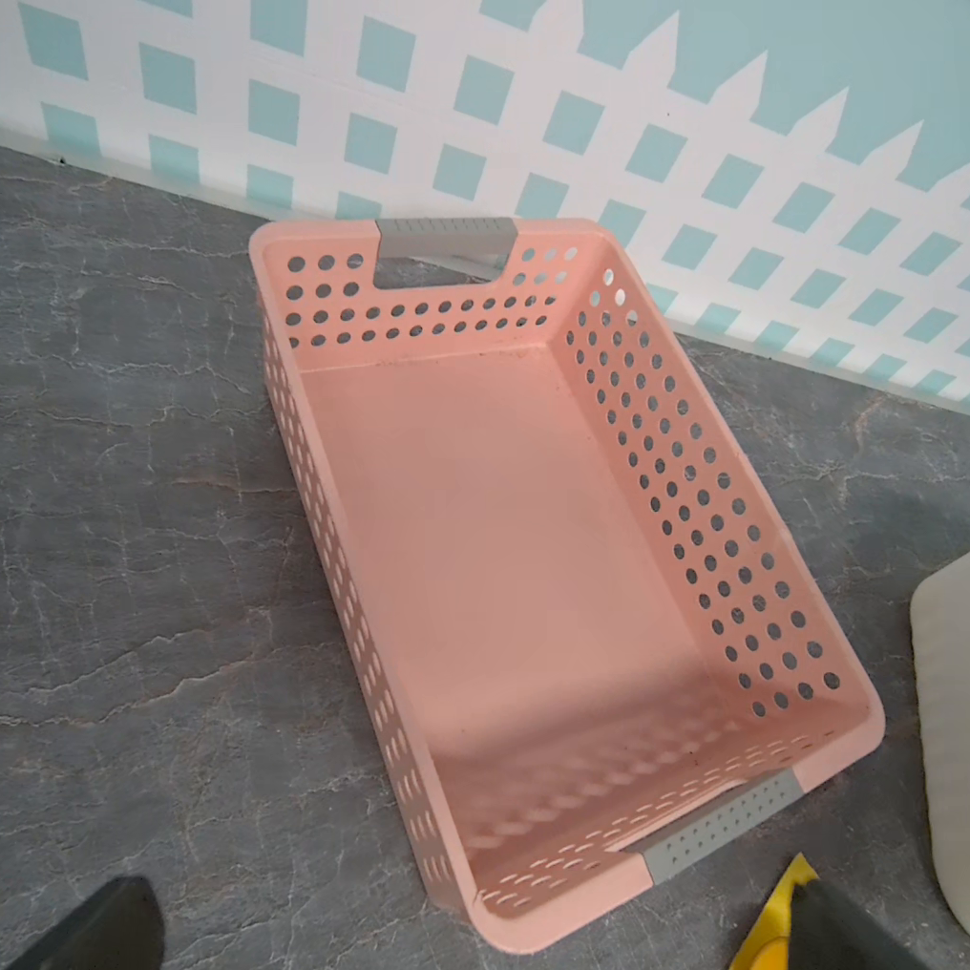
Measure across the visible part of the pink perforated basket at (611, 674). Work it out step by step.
Physical size ≈ 29.7 cm
Edge pixels: (338, 222), (689, 860)
Size in pixels = √((689 - 338)² + (860 - 222)²) = 728 px
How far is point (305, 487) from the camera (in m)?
0.306
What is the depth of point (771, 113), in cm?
40.1
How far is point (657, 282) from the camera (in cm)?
50.4
